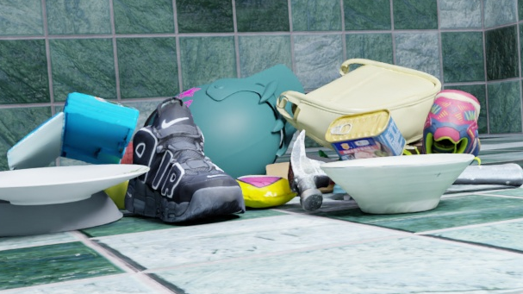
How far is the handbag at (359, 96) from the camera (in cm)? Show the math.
Edges: (278, 98), (442, 88)
Physical size ~ 25.6 cm
Size in the image = sqrt((442 - 278)**2 + (98 - 88)**2) = 164 px
Focal length ~ 790 px
Depth = focal length * physical size / size in the image = 790 * 25.6 / 164 = 123.3 cm
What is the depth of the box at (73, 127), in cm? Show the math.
Edges: (9, 148), (130, 141)
Physical size ~ 16.3 cm
Size in the image = sqrt((130 - 9)**2 + (148 - 141)**2) = 121 px
Depth = focal length * physical size / size in the image = 790 * 16.3 / 121 = 106.4 cm
